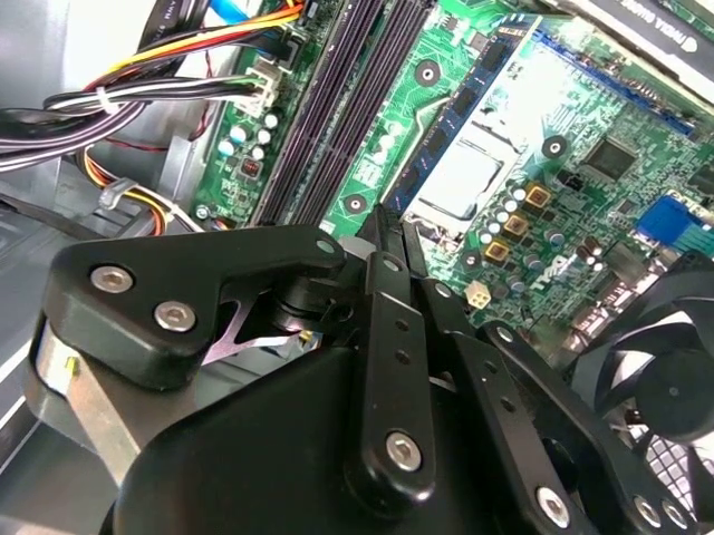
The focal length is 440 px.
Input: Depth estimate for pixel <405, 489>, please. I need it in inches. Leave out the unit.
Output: 2.3
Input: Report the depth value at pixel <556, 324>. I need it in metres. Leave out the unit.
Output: 0.280
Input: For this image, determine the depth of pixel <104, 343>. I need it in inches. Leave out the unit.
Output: 2.7
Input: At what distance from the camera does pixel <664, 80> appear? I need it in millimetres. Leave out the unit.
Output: 139
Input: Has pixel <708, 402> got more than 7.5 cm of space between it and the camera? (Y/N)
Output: Y.
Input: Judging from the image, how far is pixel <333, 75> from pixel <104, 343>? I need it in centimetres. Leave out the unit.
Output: 17.0
